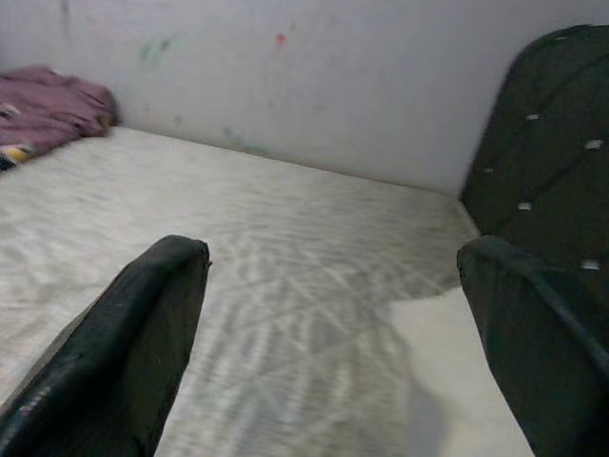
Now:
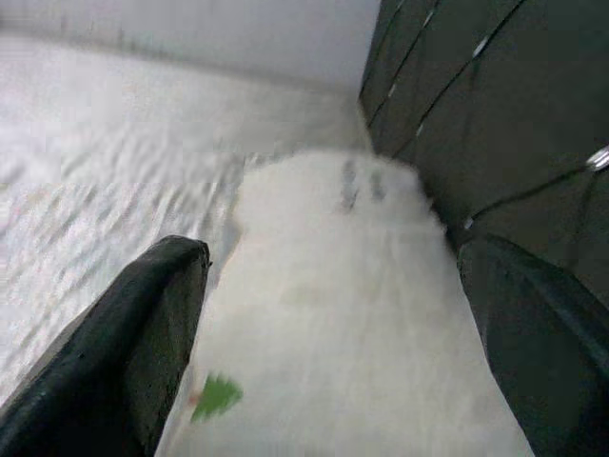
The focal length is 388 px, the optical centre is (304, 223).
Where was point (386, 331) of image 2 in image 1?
out of view
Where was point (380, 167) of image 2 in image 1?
hidden
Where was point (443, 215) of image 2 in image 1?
out of view
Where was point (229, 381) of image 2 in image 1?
out of view
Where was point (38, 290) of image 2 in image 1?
out of view
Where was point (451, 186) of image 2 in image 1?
out of view
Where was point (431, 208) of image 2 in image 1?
out of view
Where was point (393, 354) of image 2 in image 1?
out of view
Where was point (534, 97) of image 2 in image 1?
out of view
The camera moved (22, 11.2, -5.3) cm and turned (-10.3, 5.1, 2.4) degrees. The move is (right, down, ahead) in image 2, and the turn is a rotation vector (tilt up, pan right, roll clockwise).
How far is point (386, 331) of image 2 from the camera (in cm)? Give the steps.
In image 1: out of view, so can't triangulate
Depth by eye ≈ 34.7 cm
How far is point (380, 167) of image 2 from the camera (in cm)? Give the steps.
In image 1: hidden, so can't triangulate
Depth by eye ≈ 60.6 cm
